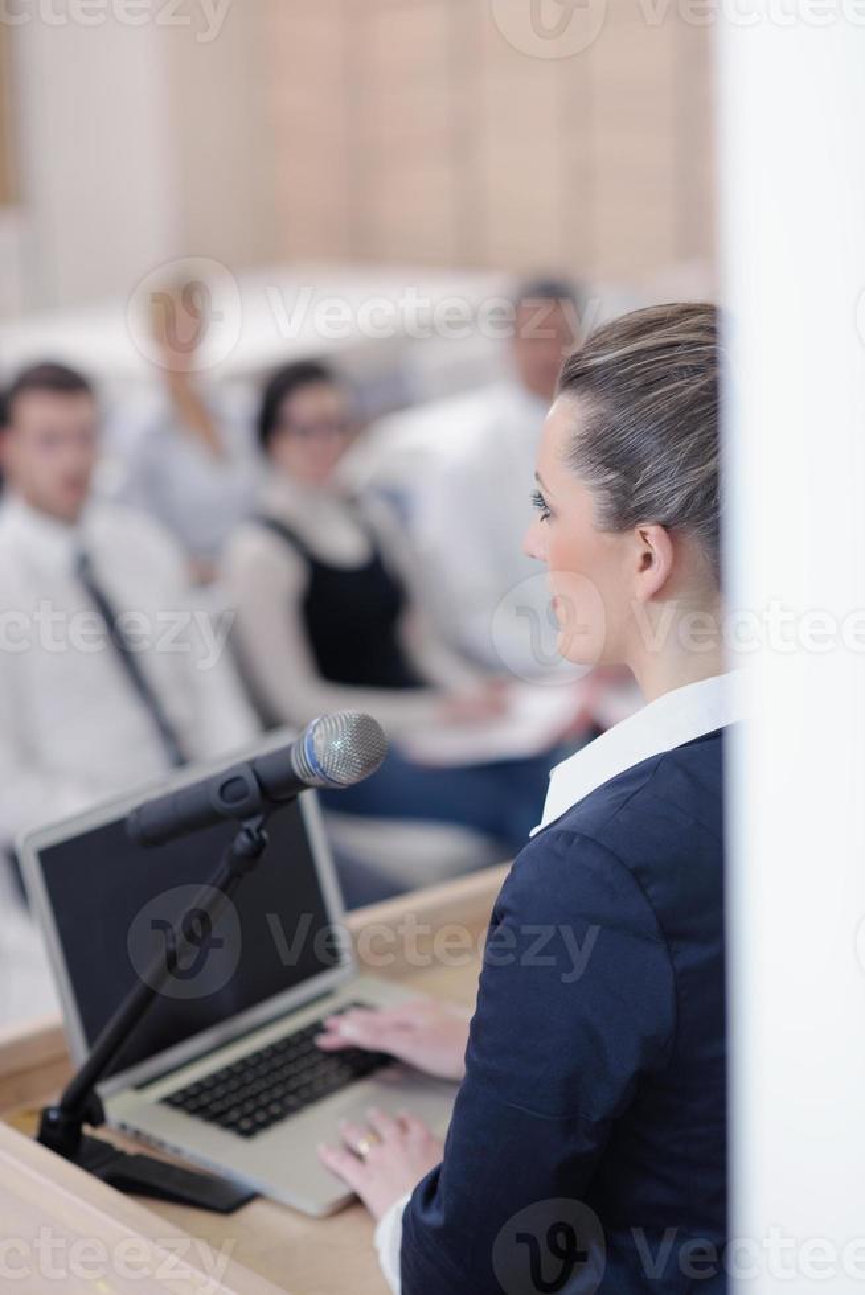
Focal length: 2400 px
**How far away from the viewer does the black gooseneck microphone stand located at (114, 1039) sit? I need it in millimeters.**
1920 millimeters, roughly.

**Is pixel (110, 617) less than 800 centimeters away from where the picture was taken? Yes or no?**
yes

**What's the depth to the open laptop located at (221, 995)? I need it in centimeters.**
Roughly 213.1 centimeters from the viewpoint.

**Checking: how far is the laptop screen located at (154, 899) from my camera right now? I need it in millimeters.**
It's roughly 2093 millimeters from the lens.

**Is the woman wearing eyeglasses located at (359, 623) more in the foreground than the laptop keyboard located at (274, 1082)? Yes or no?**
no

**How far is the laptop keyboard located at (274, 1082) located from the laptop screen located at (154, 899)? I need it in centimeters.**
I'd say 19.1 centimeters.

